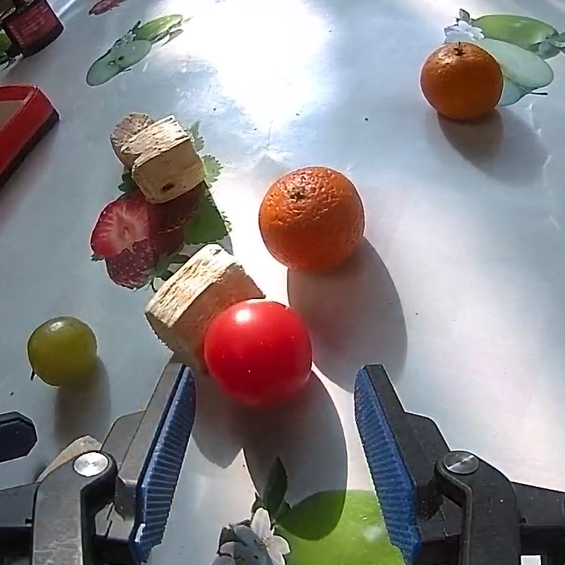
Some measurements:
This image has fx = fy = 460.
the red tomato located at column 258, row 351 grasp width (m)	0.031
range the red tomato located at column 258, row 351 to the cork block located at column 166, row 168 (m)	0.097
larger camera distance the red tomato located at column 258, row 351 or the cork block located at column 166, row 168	cork block
